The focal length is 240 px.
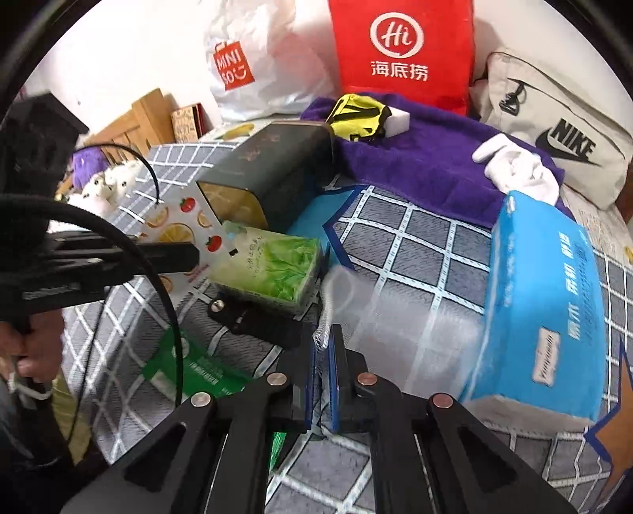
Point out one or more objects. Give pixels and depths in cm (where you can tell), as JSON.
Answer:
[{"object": "blue tissue pack", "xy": [546, 301]}, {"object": "black clamp", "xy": [256, 322], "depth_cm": 16.2}, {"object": "pouch", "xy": [185, 223], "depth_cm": 12.9}, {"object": "white mesh bag", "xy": [400, 320]}, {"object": "green tissue pack", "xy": [276, 269], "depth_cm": 16.1}]

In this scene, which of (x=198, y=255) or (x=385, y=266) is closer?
(x=198, y=255)

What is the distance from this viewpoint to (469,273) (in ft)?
0.544

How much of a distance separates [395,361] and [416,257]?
0.082 metres

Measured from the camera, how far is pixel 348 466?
0.337 ft

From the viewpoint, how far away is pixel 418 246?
18.3cm

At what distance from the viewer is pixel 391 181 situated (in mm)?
214

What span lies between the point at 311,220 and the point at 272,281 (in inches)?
3.28

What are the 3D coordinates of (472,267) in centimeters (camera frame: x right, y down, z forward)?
(11.9, -0.1, 16.8)

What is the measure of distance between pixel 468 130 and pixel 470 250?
23.9cm

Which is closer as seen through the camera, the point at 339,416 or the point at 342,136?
the point at 339,416

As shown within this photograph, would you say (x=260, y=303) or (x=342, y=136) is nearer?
(x=260, y=303)

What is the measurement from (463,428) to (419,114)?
40.8 centimetres

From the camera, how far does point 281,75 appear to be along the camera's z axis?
0.312m

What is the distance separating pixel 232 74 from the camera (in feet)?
1.017

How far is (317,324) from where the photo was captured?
15.9cm

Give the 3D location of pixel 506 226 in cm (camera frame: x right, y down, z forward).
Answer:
(13.2, -3.1, 13.6)

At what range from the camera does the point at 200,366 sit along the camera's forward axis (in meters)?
0.145
